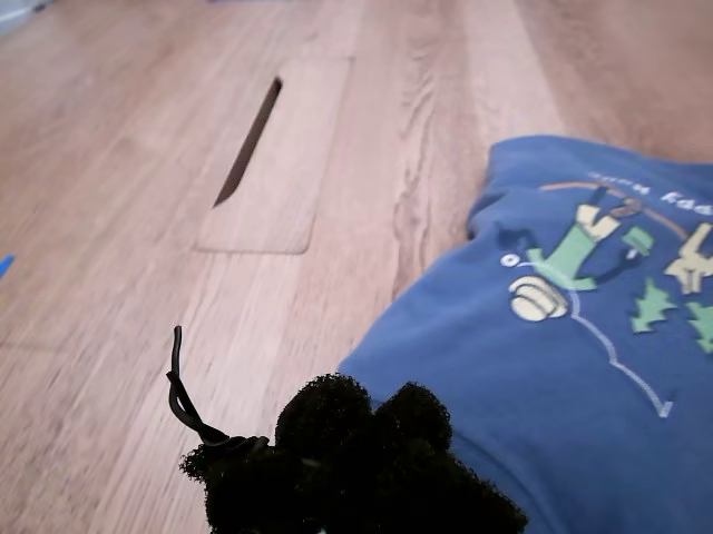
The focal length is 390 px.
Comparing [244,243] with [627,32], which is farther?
[627,32]

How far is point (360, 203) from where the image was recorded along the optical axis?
30.9cm

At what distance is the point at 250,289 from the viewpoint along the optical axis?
0.866 feet

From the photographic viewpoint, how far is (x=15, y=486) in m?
0.198

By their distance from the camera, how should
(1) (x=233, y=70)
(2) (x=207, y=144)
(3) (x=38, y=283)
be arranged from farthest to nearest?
(1) (x=233, y=70), (2) (x=207, y=144), (3) (x=38, y=283)

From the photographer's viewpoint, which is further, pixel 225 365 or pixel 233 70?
pixel 233 70

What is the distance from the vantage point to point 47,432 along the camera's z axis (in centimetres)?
21.5

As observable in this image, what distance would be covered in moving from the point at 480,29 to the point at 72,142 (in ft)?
1.587

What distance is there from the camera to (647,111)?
0.347m

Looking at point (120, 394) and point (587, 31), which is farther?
point (587, 31)

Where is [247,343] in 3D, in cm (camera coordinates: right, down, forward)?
(-6.7, 4.9, 23.8)

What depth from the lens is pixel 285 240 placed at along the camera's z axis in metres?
0.290

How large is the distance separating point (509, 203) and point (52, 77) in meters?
0.615

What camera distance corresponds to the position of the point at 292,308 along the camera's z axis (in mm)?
251

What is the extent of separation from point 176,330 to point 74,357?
0.215ft

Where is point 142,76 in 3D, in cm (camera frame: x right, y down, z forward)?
(-27.0, -23.6, 48.8)

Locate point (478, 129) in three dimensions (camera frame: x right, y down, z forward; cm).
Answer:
(11.2, -12.3, 35.5)

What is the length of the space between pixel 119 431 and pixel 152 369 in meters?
0.035

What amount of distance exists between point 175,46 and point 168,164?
0.282 metres

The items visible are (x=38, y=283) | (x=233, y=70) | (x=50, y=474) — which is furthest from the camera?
(x=233, y=70)

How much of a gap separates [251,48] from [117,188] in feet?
0.915

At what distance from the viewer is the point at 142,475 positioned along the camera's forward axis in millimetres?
196

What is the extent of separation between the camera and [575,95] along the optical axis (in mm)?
374
